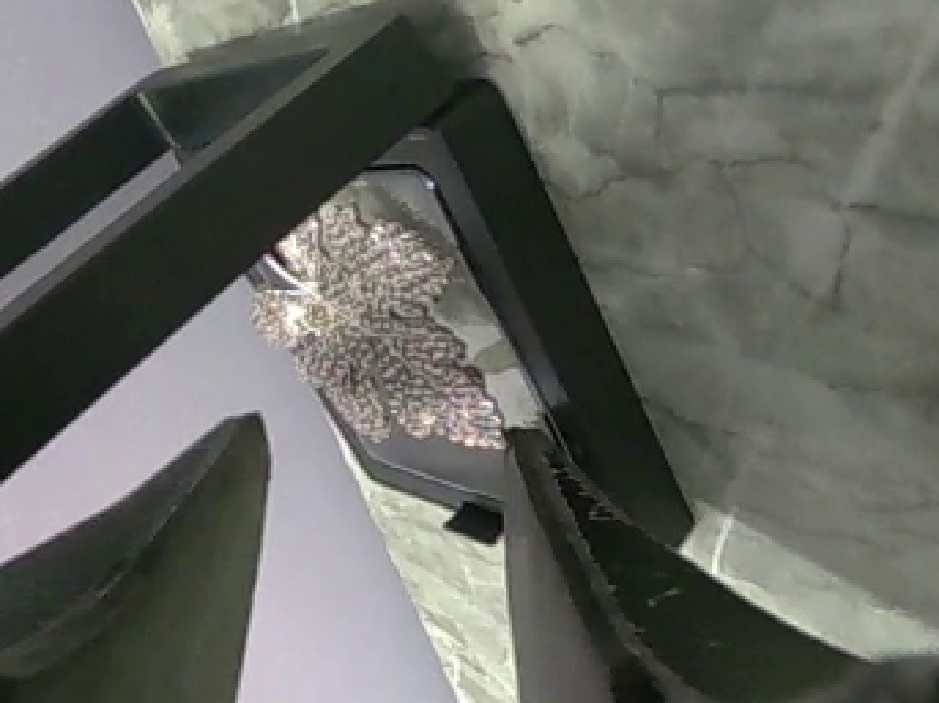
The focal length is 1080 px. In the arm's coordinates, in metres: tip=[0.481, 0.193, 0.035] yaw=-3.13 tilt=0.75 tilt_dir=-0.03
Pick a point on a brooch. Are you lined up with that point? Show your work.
Brooch: pixel (357, 321)
Going straight down, the gripper lands at: (430, 400)
Error right in the picture ~ -0.013 m
Error up in the picture ~ 0.008 m
Picture right, in the arm's axes = (cos(yaw), sin(yaw)) = (cos(-3.13), sin(-3.13)) = (-1.000, -0.012)
Picture up, in the arm's axes = (-sin(yaw), cos(yaw)) = (0.012, -1.000)
Move = error right * picture right + error up * picture up = -0.013 * (-1.000, -0.012) + 0.008 * (0.012, -1.000) = (0.013, -0.008) m
Target = tip + move = (0.481, 0.193) + (0.013, -0.008) = (0.494, 0.185) m
Distance to move = sqrt(0.013**2 + (-0.008)**2) = 0.015 m
Lined up (within 0.02 m)? 0.015 < 0.02, so yes
